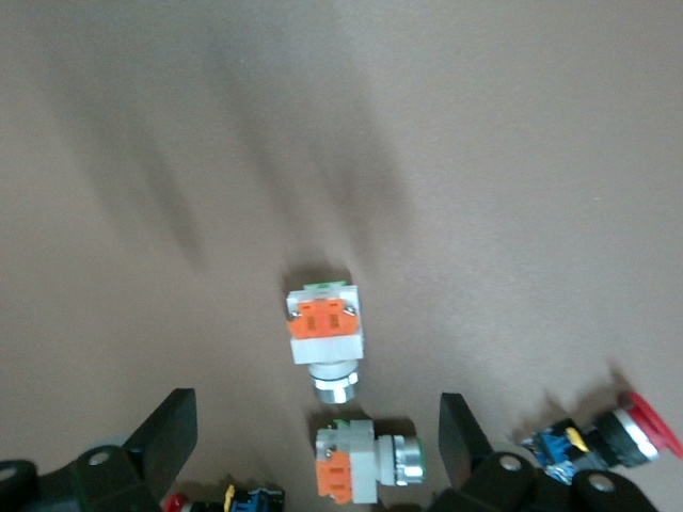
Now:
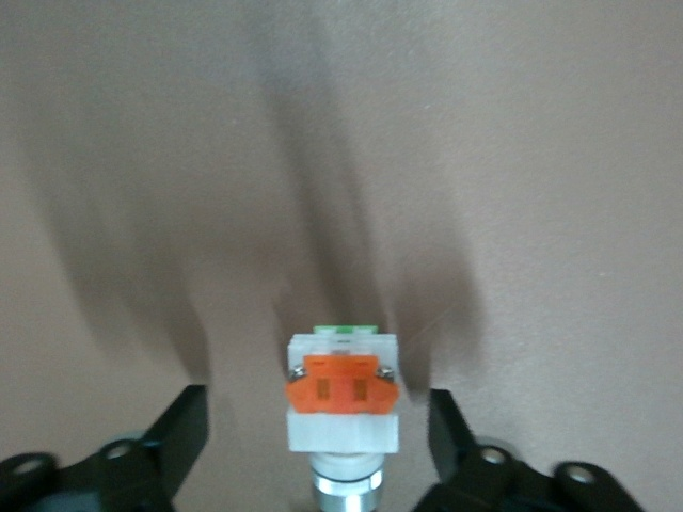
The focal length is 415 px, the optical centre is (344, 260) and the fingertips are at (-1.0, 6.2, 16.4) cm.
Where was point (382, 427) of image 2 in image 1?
[351, 343]
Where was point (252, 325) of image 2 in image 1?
[260, 278]
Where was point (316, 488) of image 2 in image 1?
[315, 386]
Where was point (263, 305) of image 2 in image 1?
[265, 269]
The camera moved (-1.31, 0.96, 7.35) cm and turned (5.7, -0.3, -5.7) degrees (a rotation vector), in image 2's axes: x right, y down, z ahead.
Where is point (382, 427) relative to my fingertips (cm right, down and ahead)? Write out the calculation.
Match in image 1: (351, 343)
Lens distortion: small
With the camera's turn undone = (351, 343) rotated by (-5.7, 0.3, 5.7) degrees = (343, 387)
Parallax in y = 387 - 427 = -40 px
Pixels from centre = 387 - 260 = 127 px
Depth = (focal length * move down - pixels from centre * move ahead) / parallax = (415 * 0.96 - 127 * 7.35) / (-40) = (398.4 - 933.45) / (-40) = -535.05 / (-40) = 13.4 cm
Right of the camera = (x - centre x) * depth / focal length = (382 - 344) * 13.4 / 415 = 1.2 cm
Down from the camera = (y - centre y) * depth / focal length = (427 - 260) * 13.4 / 415 = 5.4 cm
Offset = (right, down, depth) - fingertips = (1.2, 5.4, 13.4) - (-1.0, 6.2, 16.4) = (2.2, -0.8, -3.0) cm
Between the fingers? maybe
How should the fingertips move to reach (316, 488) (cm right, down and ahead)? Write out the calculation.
Match in image 1: (315, 386)
Lens distortion: small
With the camera's turn undone = (315, 386) rotated by (-5.7, 0.3, 5.7) degrees = (301, 429)
Parallax in y = 429 - 488 = -59 px
Pixels from centre = 429 - 260 = 169 px
Depth = (focal length * move down - pixels from centre * move ahead) / parallax = (415 * 0.96 - 169 * 7.35) / (-59) = (398.4 - 1242.15) / (-59) = -843.75 / (-59) = 14.3 cm
Right of the camera = (x - centre x) * depth / focal length = (316 - 344) * 14.3 / 415 = -1.0 cm
Down from the camera = (y - centre y) * depth / focal length = (488 - 260) * 14.3 / 415 = 7.9 cm
Offset = (right, down, depth) - fingertips = (-1.0, 7.9, 14.3) - (-1.0, 6.2, 16.4) = (0.0, 1.7, -2.1) cm
Between the fingers? maybe
